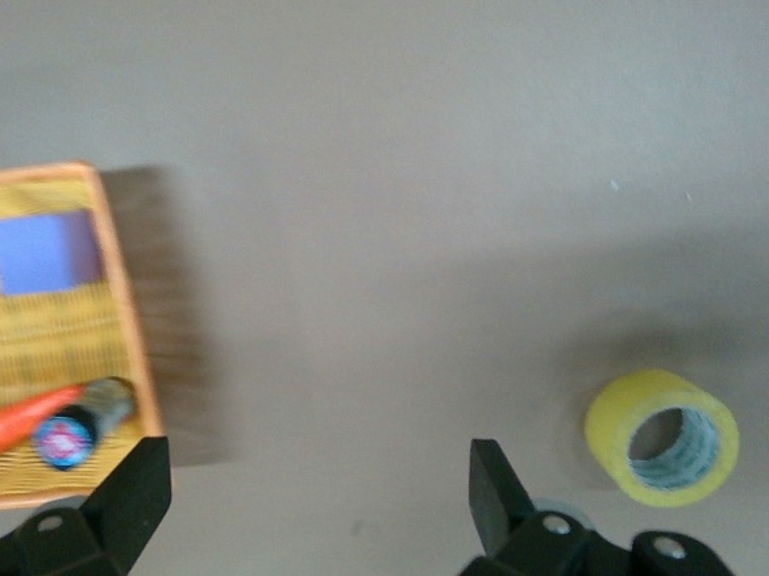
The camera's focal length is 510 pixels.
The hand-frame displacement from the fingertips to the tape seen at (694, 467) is 12 inches to the right, 5 inches down and 11 inches forward.
